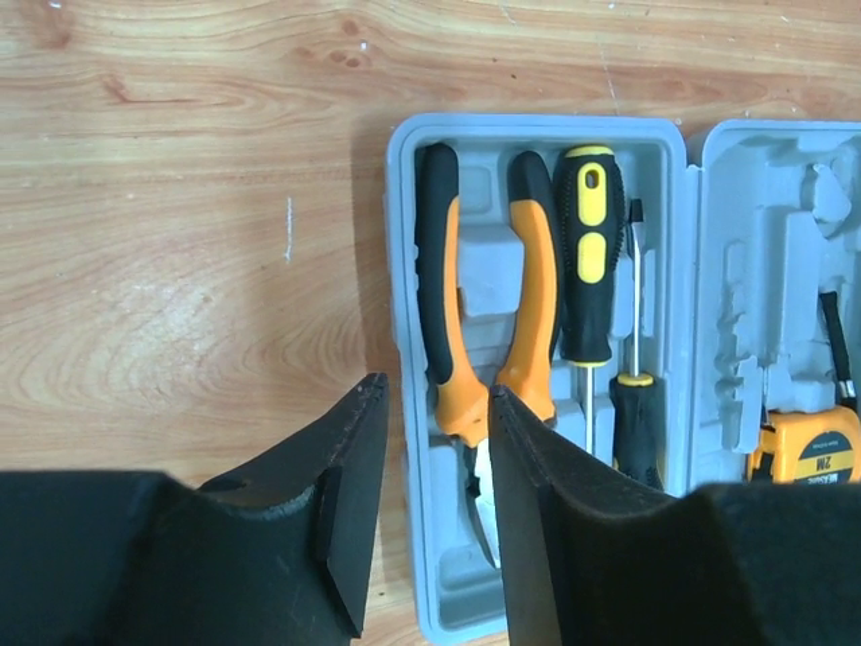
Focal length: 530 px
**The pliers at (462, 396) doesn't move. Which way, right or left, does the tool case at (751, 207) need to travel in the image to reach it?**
left

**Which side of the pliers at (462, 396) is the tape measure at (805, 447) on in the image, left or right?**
right

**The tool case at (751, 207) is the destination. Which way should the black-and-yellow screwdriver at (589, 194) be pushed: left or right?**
right

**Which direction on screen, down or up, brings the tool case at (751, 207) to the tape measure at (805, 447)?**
down

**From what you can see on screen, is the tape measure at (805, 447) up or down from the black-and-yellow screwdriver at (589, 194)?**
down

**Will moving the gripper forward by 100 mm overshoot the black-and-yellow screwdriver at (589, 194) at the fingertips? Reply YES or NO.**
YES

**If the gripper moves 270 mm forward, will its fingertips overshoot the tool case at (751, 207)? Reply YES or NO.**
YES

